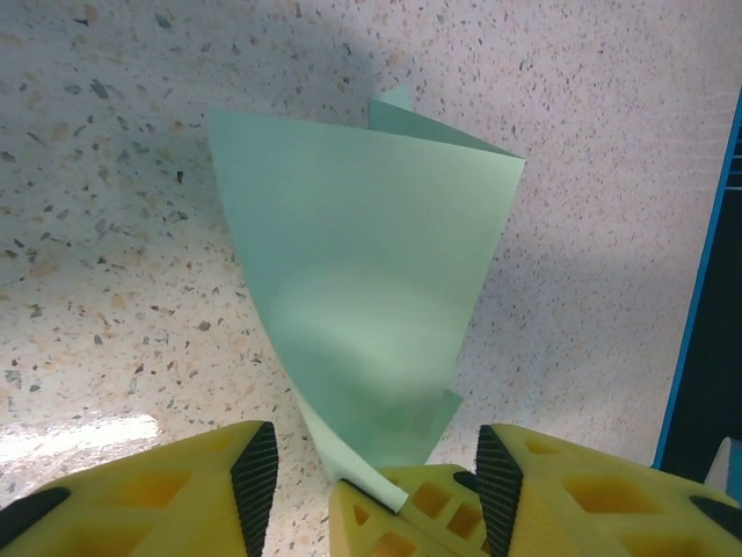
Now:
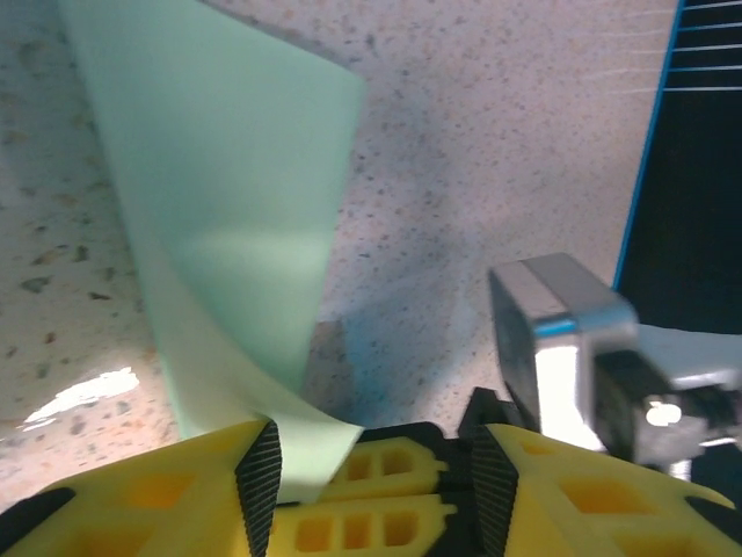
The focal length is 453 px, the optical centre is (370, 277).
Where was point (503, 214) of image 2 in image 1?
[585, 257]
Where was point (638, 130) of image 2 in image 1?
[700, 217]
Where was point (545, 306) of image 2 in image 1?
moved
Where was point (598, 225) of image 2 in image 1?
[664, 291]
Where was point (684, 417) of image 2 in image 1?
moved
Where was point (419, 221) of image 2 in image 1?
[529, 245]
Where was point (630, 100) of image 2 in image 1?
[691, 191]
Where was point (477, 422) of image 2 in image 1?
moved
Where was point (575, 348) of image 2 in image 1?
moved
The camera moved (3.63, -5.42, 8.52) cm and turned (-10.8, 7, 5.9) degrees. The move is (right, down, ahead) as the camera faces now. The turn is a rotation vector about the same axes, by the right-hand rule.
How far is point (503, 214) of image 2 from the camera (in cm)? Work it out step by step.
Match in image 1: (585, 257)
Lens distortion: small
Corrected for the turn = (585, 257) rotated by (10.8, -7, -5.9) degrees = (518, 154)
Disparity in y = 154 - 214 = -60 px
Pixels from centre = 154 - 277 = -123 px
Depth = (focal length * move down - pixels from centre * move ahead) / disparity = (453 * (-5.42) - (-123) * 8.52) / (-60) = (-2455.26 - (-1047.96)) / (-60) = -1407.3 / (-60) = 23.5 cm
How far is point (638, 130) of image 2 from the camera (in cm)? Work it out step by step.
Match in image 1: (700, 217)
Lens distortion: small
Corrected for the turn = (700, 217) rotated by (10.8, -7, -5.9) degrees = (624, 105)
Disparity in y = 105 - 130 = -25 px
Pixels from centre = 105 - 277 = -172 px
Depth = (focal length * move down - pixels from centre * move ahead) / disparity = (453 * (-5.42) - (-172) * 8.52) / (-25) = (-2455.26 - (-1465.44)) / (-25) = -989.82 / (-25) = 39.6 cm
